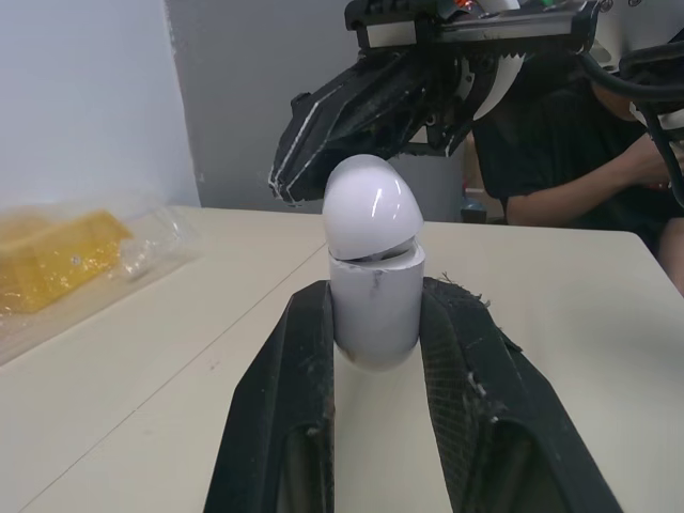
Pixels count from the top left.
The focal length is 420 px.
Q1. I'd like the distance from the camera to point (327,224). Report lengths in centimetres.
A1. 8.7 centimetres

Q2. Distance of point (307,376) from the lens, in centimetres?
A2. 6.6 centimetres

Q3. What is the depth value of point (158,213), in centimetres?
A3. 56.8 centimetres

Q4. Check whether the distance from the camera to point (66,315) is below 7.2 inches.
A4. no

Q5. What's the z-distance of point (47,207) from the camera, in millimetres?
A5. 548 millimetres

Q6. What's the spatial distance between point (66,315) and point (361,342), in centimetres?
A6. 43.3 centimetres

